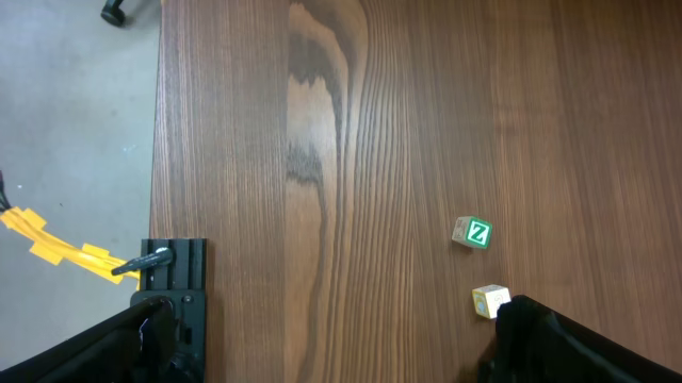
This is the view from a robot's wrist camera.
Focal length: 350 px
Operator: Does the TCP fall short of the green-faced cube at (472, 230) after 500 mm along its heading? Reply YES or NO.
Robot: NO
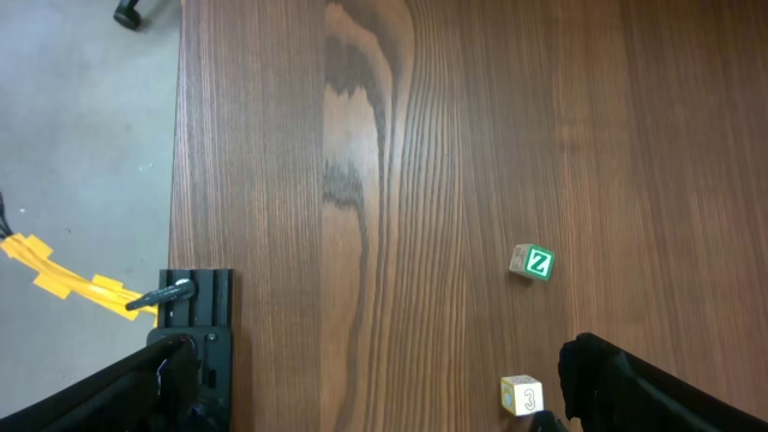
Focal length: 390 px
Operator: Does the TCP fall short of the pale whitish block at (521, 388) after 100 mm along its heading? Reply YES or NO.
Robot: YES
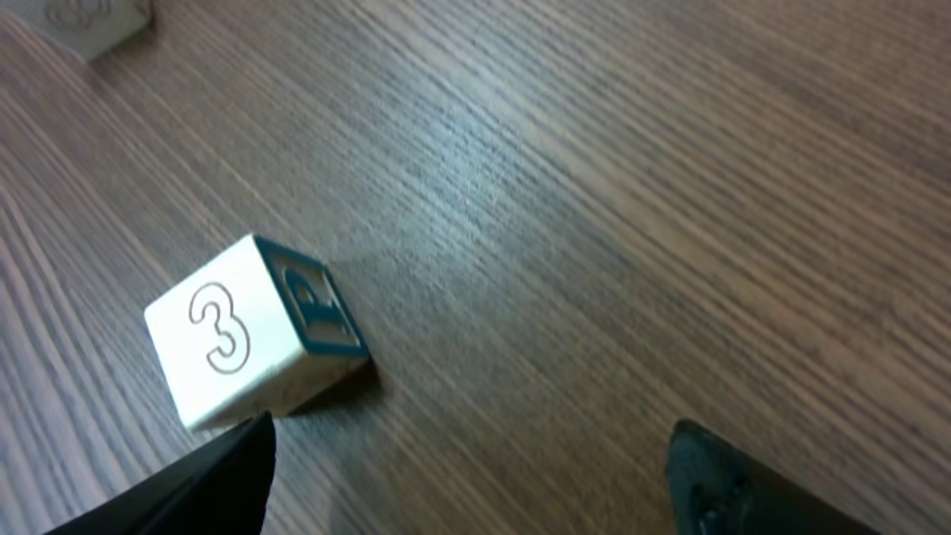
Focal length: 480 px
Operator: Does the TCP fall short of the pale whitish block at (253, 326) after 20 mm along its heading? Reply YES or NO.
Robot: NO
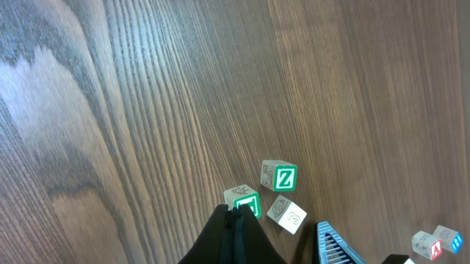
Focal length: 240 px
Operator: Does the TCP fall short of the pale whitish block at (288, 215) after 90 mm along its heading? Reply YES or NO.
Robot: YES
